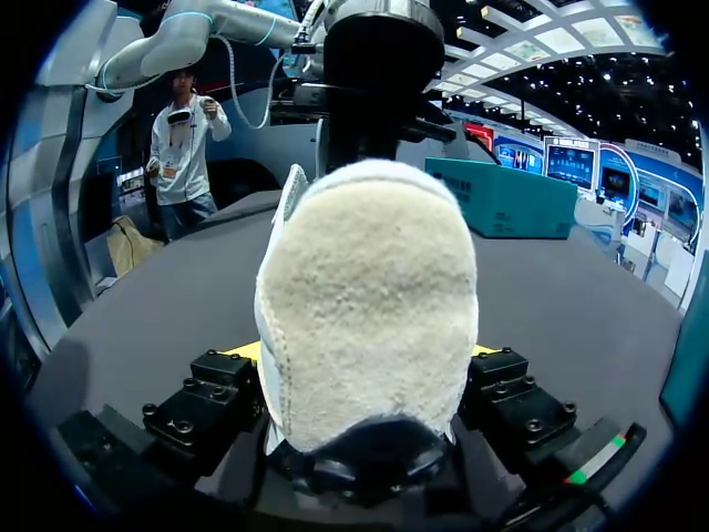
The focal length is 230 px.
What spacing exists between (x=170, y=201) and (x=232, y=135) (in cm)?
148.2

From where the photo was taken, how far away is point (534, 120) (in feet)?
14.344

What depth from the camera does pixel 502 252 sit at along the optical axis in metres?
0.337

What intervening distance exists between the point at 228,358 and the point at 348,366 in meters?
0.053

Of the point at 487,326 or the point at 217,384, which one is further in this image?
the point at 487,326

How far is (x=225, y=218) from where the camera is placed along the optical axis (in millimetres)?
501

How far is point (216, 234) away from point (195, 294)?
0.727ft

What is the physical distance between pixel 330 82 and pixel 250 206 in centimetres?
57.9

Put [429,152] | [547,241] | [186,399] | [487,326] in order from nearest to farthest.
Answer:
[186,399], [487,326], [547,241], [429,152]

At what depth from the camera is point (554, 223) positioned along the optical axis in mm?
399

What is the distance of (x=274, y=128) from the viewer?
7.099ft

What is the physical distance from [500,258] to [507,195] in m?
0.145

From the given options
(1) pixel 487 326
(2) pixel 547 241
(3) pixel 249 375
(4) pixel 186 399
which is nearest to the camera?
(4) pixel 186 399

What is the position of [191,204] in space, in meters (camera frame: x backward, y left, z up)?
(-1.128, 1.011, 0.305)

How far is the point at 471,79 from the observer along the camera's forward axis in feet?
13.869

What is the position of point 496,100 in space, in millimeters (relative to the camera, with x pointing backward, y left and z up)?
(-4533, -3743, 4210)

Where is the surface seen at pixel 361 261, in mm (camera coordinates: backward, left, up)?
(-51, -1, -1)

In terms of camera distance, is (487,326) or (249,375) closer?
(249,375)

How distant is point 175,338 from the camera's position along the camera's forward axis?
14.4 cm

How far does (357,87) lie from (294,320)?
0.478ft

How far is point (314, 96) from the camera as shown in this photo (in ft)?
0.418

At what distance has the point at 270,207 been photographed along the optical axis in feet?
1.949

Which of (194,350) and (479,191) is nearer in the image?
(194,350)
